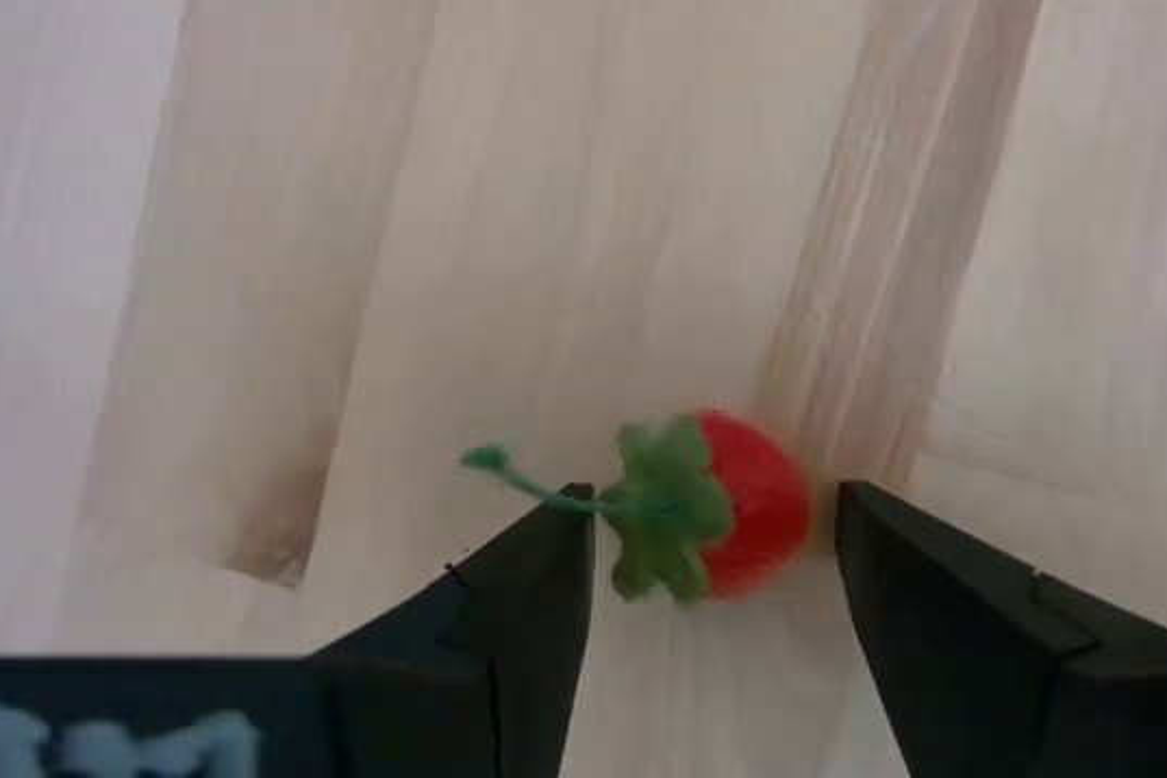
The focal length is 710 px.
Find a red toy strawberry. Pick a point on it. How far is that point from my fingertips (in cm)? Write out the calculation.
Where the fingertips would meet: pixel (714, 513), depth: about 10.9 cm
Red toy strawberry: pixel (703, 509), depth: about 9.9 cm
Forward = object depth - fingertip depth = 9.9 - 10.9 = -1.0 cm
Right of the fingertips: about -0.3 cm
Down from the fingertips: about -0.2 cm
Distance = sqrt(forward^2 + right^2 + down^2) = sqrt((-1.0)^2 + (-0.3)^2 + (-0.2)^2) = 1.1 cm
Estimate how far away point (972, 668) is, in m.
0.069
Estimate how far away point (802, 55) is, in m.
0.108
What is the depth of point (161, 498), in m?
0.125
